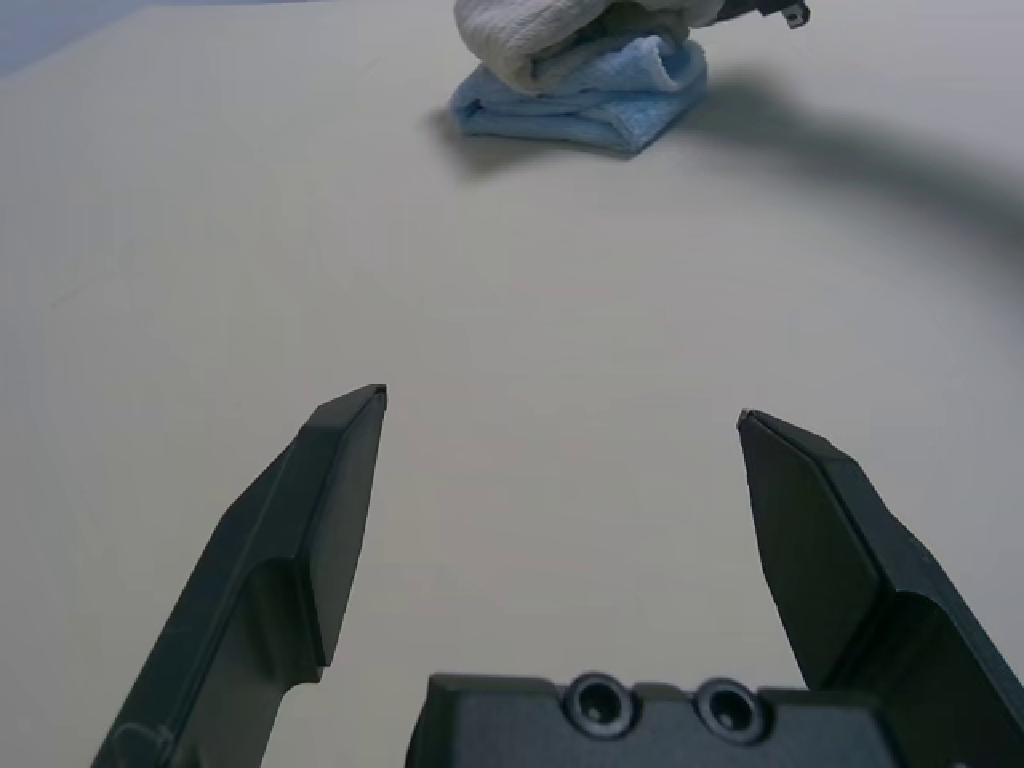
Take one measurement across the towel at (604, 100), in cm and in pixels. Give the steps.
Physical span ≈ 16.3 cm
Edge pixels: (460, 126), (705, 83)
Apparent span = √((705 − 460)² + (126 − 83)²) = 249 px
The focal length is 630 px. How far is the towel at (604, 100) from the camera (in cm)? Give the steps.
Distance from the camera = focal length × physical span ÷ apparent span = 630 × 16.3 ÷ 249 = 41.2 cm
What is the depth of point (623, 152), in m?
0.393
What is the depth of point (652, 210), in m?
0.352
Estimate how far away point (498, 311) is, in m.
0.319
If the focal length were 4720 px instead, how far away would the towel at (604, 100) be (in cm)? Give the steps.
Distance from the camera = focal length × physical span ÷ apparent span = 4720 × 16.3 ÷ 249 = 309.0 cm
